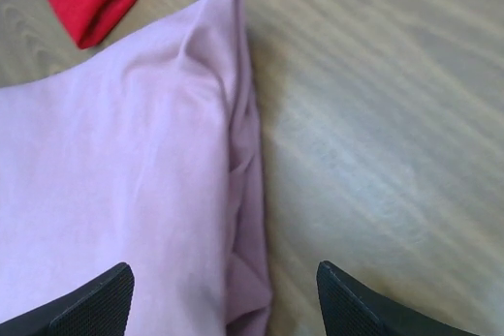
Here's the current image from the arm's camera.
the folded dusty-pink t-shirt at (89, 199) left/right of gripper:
left
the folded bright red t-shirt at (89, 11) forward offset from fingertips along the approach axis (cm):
20.1
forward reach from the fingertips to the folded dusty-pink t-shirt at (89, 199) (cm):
8.1
